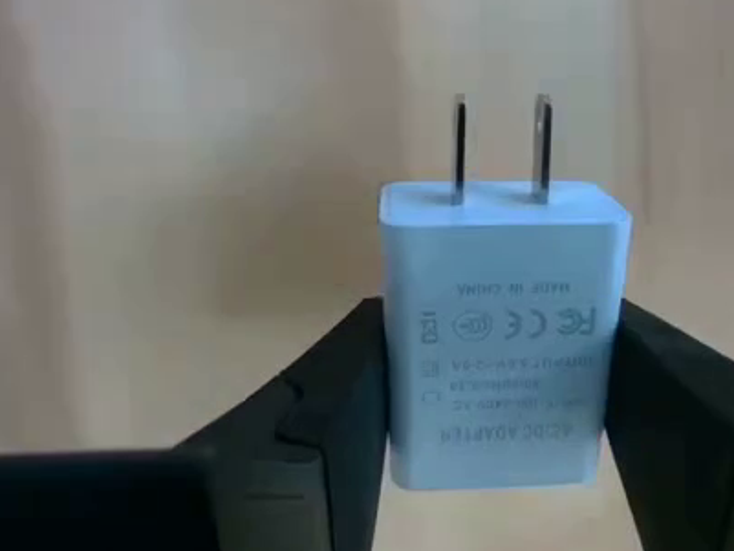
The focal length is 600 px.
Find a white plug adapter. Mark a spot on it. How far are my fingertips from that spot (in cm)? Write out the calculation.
Where the fingertips would meet: at (504, 328), depth ≈ 10.9 cm
White plug adapter: at (502, 324), depth ≈ 9.0 cm
Ahead = object depth − fingertip depth = 9.0 − 10.9 = -1.9 cm
Right of the fingertips ≈ -0.2 cm
Down from the fingertips ≈ -0.4 cm
Total distance = √(ahead² + right² + down²) = √((-1.9)² + (-0.2)² + (-0.4)²) = 2.0 cm
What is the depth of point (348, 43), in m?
0.129
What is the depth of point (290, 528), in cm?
5.4
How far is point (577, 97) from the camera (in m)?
0.136
